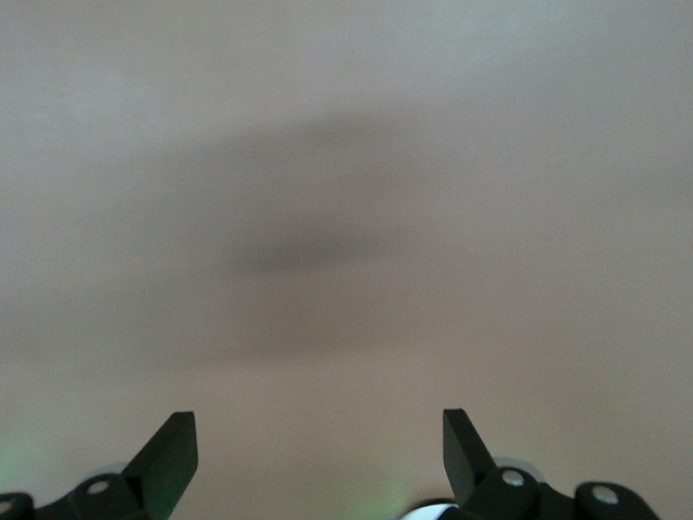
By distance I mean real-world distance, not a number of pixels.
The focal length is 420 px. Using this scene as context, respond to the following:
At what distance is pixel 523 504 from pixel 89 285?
1.869 feet

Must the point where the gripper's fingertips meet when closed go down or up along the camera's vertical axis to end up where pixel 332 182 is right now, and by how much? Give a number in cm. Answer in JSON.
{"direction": "up", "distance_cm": 14.3}

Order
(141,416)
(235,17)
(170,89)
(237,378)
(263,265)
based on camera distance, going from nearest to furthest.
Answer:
(235,17)
(170,89)
(263,265)
(237,378)
(141,416)

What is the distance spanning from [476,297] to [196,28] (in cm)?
39.9

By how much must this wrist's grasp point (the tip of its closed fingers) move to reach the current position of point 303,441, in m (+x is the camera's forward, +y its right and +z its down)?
(0.432, -0.054, 0.197)

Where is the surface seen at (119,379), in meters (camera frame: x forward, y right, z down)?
(0.587, -0.324, 0.167)

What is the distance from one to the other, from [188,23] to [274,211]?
196 millimetres

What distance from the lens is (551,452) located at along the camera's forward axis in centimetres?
55.7

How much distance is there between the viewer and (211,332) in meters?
0.54

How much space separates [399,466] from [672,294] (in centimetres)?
40.8

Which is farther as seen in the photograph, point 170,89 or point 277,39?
point 170,89

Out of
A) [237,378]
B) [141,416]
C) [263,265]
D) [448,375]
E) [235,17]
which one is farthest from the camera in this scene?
[141,416]

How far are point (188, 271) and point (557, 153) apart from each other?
423mm

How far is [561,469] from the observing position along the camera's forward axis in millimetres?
567

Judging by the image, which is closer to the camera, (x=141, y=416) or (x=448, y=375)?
(x=448, y=375)

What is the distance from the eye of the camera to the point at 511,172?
41.5cm

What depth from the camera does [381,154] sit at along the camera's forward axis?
1.384 ft

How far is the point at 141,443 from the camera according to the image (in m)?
0.63

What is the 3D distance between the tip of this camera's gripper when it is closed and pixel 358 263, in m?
0.32

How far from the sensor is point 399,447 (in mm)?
583

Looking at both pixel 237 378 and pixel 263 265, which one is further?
pixel 237 378

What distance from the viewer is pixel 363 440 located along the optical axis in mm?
584

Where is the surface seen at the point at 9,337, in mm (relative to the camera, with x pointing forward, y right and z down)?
(570, -467, 104)

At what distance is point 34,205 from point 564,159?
0.59 m

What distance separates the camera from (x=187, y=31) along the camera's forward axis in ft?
1.30

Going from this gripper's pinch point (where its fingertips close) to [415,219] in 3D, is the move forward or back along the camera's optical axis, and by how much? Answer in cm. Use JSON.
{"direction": "forward", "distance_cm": 28.2}

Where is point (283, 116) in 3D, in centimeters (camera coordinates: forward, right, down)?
(41.7, -6.6, -14.5)
